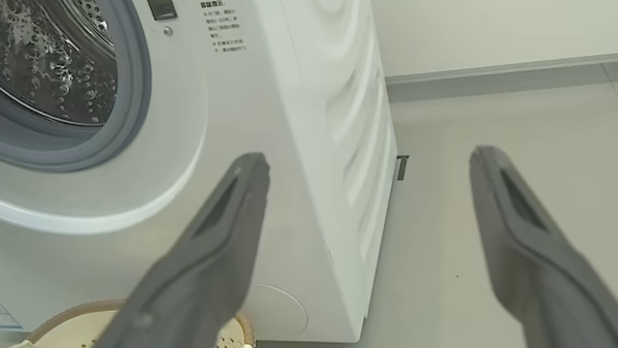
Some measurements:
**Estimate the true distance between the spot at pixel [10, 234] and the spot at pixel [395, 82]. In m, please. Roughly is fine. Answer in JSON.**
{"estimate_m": 0.78}

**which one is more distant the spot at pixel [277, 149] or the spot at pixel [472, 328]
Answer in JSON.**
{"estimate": "spot at pixel [472, 328]"}

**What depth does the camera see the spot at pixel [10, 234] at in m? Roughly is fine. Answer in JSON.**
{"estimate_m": 0.69}

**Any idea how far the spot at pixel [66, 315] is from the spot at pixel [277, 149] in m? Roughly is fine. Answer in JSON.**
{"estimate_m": 0.36}

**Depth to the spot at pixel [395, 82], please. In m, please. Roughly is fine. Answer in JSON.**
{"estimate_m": 1.14}

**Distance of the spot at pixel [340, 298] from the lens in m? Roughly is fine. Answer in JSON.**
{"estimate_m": 0.62}

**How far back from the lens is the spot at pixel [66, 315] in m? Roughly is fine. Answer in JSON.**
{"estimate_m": 0.67}

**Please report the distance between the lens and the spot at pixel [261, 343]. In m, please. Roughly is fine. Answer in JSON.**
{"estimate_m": 0.74}

